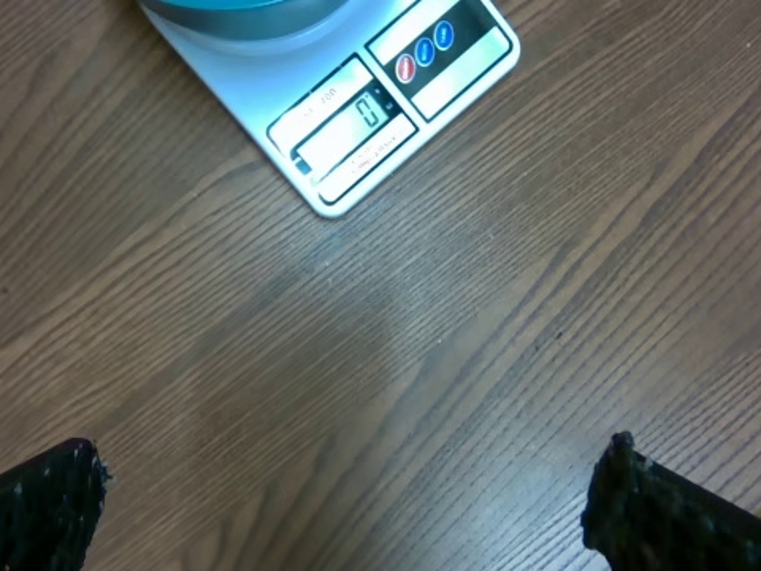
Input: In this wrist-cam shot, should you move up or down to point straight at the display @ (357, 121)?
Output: Up
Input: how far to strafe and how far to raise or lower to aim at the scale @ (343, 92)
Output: Left by 6 millimetres and up by 43 millimetres
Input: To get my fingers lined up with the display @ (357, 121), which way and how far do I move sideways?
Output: Right by 2 millimetres
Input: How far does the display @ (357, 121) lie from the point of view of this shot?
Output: 287 millimetres
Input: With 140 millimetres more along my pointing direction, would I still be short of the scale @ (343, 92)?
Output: Yes
